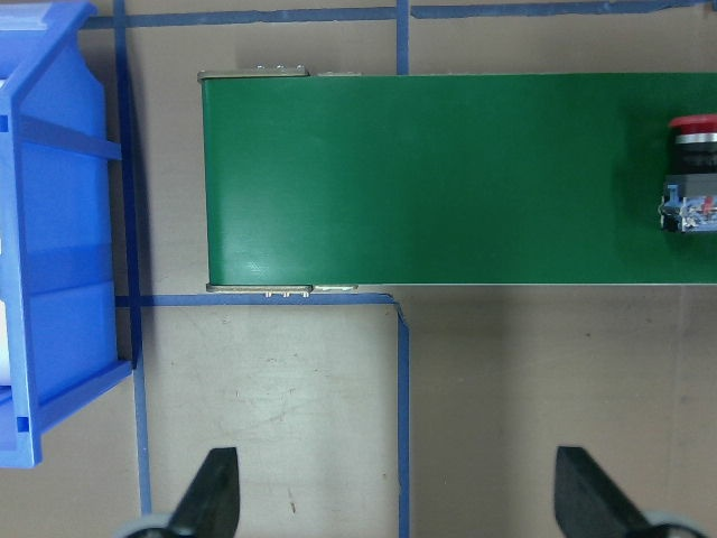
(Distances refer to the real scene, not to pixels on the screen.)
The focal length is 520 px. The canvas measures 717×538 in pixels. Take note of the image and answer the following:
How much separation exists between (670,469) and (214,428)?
0.41 metres

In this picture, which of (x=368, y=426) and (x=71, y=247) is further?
(x=368, y=426)

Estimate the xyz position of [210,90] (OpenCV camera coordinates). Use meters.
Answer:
(-0.109, -0.130, 0.373)

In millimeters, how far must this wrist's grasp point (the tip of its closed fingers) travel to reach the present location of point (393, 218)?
239

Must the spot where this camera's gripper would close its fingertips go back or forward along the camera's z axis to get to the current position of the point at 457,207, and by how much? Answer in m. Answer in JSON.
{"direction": "forward", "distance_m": 0.217}

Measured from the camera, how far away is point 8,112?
1.024 feet

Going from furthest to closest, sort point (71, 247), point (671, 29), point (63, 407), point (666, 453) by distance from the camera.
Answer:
point (666, 453)
point (671, 29)
point (71, 247)
point (63, 407)

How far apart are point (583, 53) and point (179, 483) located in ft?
1.70

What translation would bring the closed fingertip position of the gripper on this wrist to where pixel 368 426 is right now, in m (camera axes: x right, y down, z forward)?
(-0.007, 0.083, 0.308)

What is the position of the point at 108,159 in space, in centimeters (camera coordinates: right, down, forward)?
(-21.2, -9.3, 43.5)

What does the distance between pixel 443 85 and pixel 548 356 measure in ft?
0.81

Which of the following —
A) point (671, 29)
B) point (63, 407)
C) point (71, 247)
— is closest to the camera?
point (63, 407)

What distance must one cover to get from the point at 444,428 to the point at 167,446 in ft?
0.83

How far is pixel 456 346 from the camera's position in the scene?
0.46m

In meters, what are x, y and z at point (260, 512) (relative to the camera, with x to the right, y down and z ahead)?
(-0.093, 0.224, 0.481)

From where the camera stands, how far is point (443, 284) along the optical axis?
1.254 feet

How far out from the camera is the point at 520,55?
16.96 inches

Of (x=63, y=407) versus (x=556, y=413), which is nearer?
(x=63, y=407)

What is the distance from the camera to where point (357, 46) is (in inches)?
17.11

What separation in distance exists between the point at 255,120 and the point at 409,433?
0.30 meters

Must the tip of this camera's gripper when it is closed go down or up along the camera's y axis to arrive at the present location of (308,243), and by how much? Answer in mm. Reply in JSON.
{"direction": "up", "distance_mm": 78}

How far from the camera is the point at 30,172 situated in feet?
1.12

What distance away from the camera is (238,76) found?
1.212 feet

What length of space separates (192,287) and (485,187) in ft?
0.87

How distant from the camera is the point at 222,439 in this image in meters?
0.47

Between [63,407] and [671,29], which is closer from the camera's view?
[63,407]

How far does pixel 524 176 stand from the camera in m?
0.37
